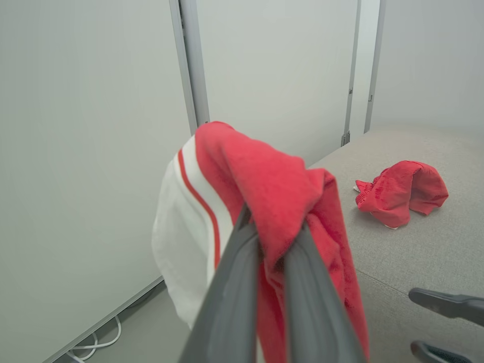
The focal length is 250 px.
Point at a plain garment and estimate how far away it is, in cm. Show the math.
Pixel: (402, 193)
Edge pixels: (361, 211), (440, 176)
Size in the image = √((440 − 361)² + (211 − 176)²) = 86 px
Real size ≈ 17.1 cm
Distance = focal length × real size ÷ size in the image = 250 × 17.1 ÷ 86 = 49.7 cm
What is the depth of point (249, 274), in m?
0.065
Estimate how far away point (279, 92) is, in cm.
99.8
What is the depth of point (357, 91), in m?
1.521
